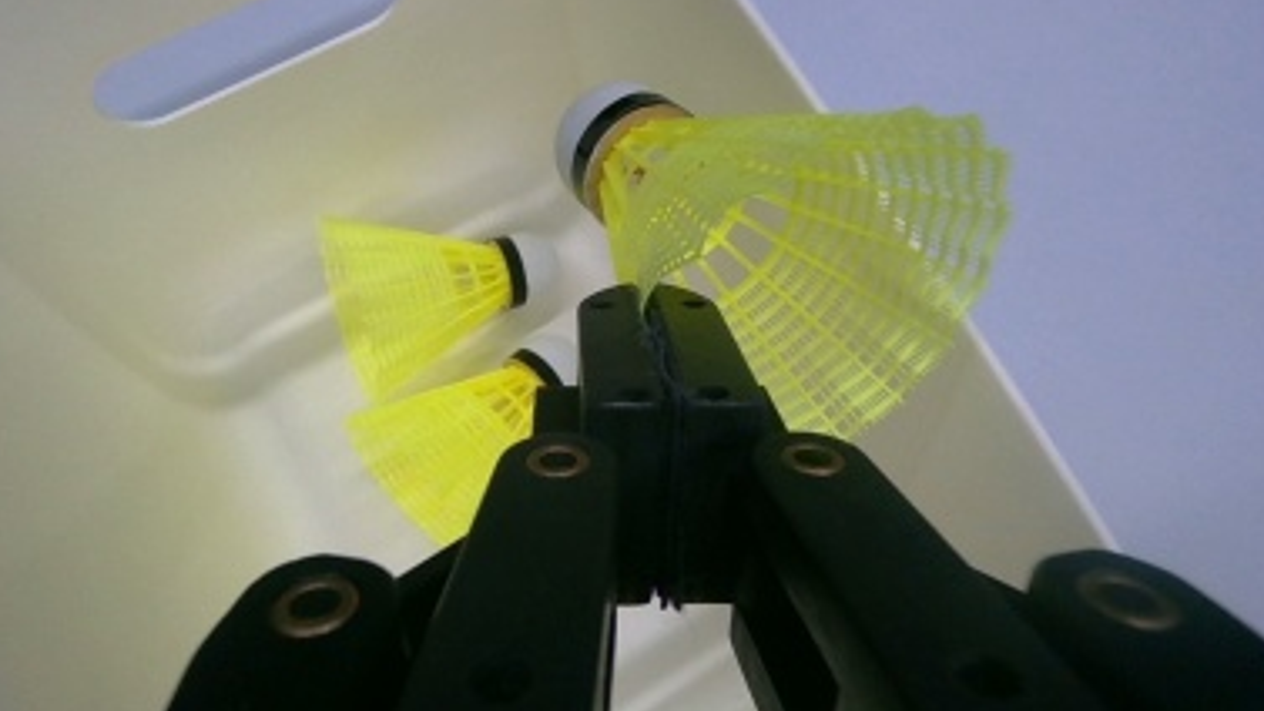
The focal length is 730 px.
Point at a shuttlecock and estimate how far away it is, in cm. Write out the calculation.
Pixel: (434, 437)
Opposite edges: (389, 493), (546, 337)
Size in the image = √((546 − 389)² + (493 − 337)²) = 221 px
Real size ≈ 7.5 cm
Distance from the camera = focal length × real size ÷ size in the image = 730 × 7.5 ÷ 221 = 24.8 cm
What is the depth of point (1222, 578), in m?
0.28
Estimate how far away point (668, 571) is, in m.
0.09
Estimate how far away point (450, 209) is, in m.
0.29
